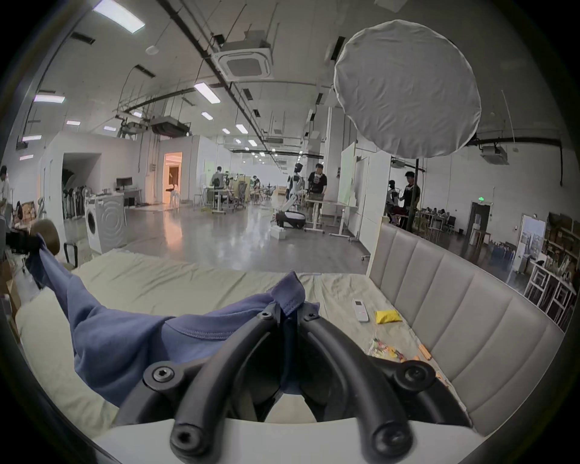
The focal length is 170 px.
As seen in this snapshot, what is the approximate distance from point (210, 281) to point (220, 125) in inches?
316.76

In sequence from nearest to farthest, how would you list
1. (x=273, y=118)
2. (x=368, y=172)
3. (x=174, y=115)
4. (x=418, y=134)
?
(x=418, y=134) < (x=368, y=172) < (x=174, y=115) < (x=273, y=118)

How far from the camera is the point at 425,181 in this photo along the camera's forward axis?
6.437 meters

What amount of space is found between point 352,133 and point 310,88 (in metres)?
2.252

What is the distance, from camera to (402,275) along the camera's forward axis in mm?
663

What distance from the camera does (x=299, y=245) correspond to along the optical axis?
2.986 meters

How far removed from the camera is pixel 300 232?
3.801 meters

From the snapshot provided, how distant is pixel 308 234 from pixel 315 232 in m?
0.284

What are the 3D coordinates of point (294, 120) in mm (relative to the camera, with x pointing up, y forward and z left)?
(5009, 6645, -183)

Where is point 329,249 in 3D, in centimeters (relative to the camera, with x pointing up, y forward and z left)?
(-30.6, 289.6, -67.4)

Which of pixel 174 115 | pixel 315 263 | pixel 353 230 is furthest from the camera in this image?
pixel 174 115

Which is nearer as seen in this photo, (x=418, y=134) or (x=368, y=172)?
(x=418, y=134)

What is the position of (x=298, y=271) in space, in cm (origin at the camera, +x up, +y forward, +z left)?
(-48.0, 204.3, -10.4)

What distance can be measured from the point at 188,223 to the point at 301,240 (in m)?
2.788

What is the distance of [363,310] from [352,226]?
340.7 cm

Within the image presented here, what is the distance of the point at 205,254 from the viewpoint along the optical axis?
2289 millimetres

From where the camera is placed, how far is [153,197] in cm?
577.3

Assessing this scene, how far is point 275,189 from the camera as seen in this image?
7.031 meters

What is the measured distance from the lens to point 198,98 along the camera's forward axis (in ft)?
15.417

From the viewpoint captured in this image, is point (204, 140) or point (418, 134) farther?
point (204, 140)

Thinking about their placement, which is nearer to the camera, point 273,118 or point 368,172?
point 368,172

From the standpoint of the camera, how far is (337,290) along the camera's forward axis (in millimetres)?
847

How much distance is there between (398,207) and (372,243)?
4.325 ft
